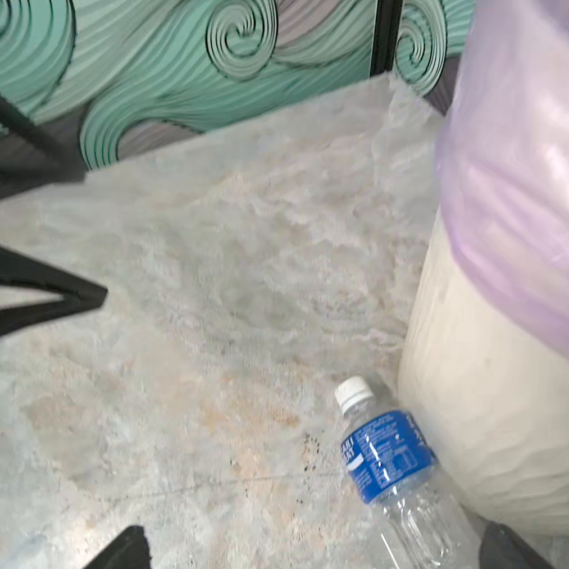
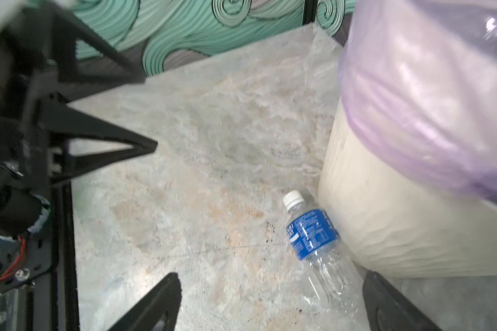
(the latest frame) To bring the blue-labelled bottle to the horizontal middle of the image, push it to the left.
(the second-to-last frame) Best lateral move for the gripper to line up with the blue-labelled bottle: right.
